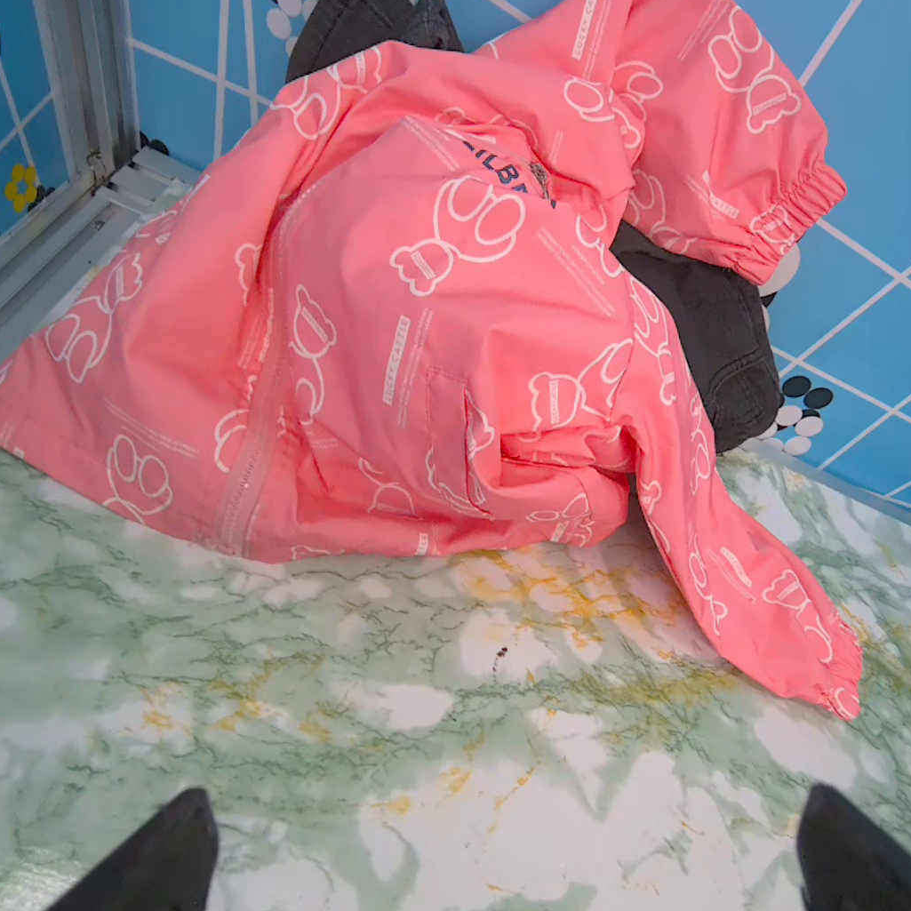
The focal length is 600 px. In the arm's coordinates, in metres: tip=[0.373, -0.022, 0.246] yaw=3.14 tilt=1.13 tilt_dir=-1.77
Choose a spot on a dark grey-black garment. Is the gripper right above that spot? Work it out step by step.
Dark grey-black garment: pixel (725, 304)
Going straight down, the gripper lands at: (299, 900)
Gap right in the image: about 0.232 m
Gap up in the image: about 0.348 m
Image right, in the arm's axes = (cos(yaw), sin(yaw)) = (cos(3.14), sin(3.14)) = (-1.000, 0.002)
Image up, in the arm's axes = (-sin(yaw), cos(yaw)) = (-0.002, -1.000)
Move = gap right * image right + gap up * image up = 0.232 * (-1.000, 0.002) + 0.348 * (-0.002, -1.000) = (-0.233, -0.348) m
Goal = tip + move = (0.373, -0.022) + (-0.233, -0.348) = (0.140, -0.370) m
Length of the move = sqrt((-0.233)^2 + (-0.348)^2) = 0.419 m
Lined up (within 0.02 m)? 0.419 >= 0.02, so no
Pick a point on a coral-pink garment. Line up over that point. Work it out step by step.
Coral-pink garment: pixel (370, 355)
Going straight down, the gripper lands at: (299, 900)
Gap right in the image: about -0.019 m (measured parallel to the ground, though from here the point appears right of the landing spot)
Gap up in the image: about 0.197 m
Image right, in the arm's axes = (cos(yaw), sin(yaw)) = (cos(3.14), sin(3.14)) = (-1.000, 0.002)
Image up, in the arm's axes = (-sin(yaw), cos(yaw)) = (-0.002, -1.000)
Move = gap right * image right + gap up * image up = -0.019 * (-1.000, 0.002) + 0.197 * (-0.002, -1.000) = (0.019, -0.197) m
Goal = tip + move = (0.373, -0.022) + (0.019, -0.197) = (0.392, -0.219) m
Length of the move = sqrt(0.019^2 + (-0.197)^2) = 0.198 m
Lined up already (within 0.02 m)? 0.198 >= 0.02, so no
